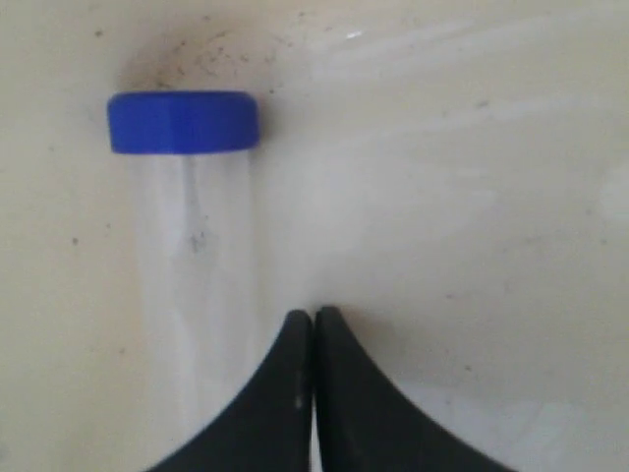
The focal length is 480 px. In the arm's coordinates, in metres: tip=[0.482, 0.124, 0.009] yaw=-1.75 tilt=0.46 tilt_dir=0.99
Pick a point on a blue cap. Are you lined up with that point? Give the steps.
Blue cap: at (149, 122)
Spot straight below the gripper: (312, 342)
Gap right in the image: about -0.025 m
Gap up in the image: about 0.052 m
Image right, in the arm's axes = (cos(yaw), sin(yaw)) = (cos(-1.75), sin(-1.75)) = (-0.178, -0.984)
Image up, in the arm's axes = (-sin(yaw), cos(yaw)) = (0.984, -0.178)
Move = gap right * image right + gap up * image up = -0.025 * (-0.178, -0.984) + 0.052 * (0.984, -0.178) = (0.056, 0.015) m
New position = tip + move = (0.482, 0.124) + (0.056, 0.015) = (0.538, 0.139) m
Length of the move = sqrt(0.056^2 + 0.015^2) = 0.058 m
Lined up (within 0.02 m)? 0.058 >= 0.02, so no
